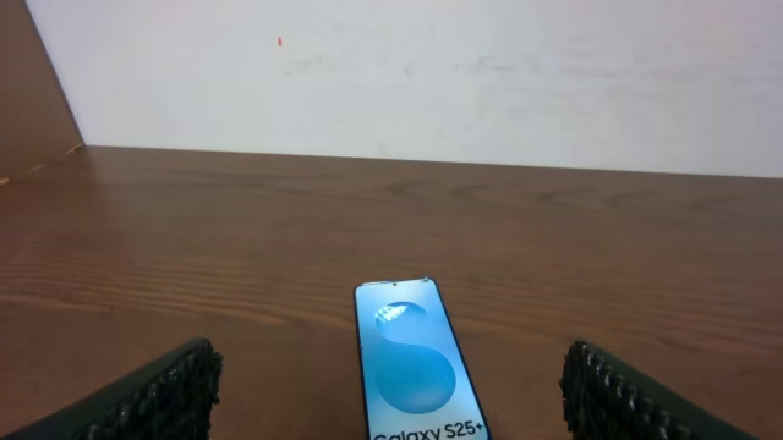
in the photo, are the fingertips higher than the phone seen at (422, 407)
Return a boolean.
True.
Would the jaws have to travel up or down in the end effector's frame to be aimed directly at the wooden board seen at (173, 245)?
It's down in the gripper's frame.
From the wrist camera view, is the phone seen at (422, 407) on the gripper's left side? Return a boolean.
false
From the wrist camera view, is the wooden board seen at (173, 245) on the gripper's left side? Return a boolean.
true
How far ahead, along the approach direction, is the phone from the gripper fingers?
About 10.6 cm along the axis.
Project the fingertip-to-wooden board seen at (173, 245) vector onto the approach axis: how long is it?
29.0 cm from the fingertips.
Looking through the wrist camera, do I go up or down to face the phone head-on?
Go down.
